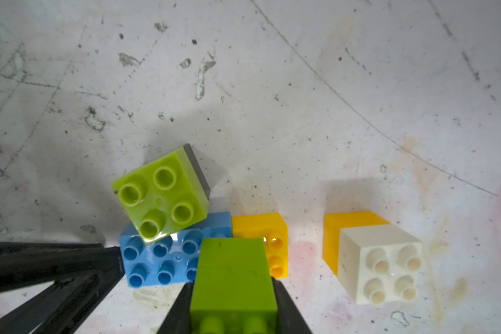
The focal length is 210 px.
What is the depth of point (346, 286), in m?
0.12
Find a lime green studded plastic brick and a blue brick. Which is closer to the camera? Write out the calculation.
Lime green studded plastic brick: at (234, 309), depth ~ 7.5 cm
Blue brick: at (160, 263), depth ~ 11.6 cm
Depths: 7.5 < 11.6
Answer: lime green studded plastic brick
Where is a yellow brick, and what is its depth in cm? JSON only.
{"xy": [266, 226], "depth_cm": 12.3}
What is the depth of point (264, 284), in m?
0.09
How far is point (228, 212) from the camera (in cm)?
13.3
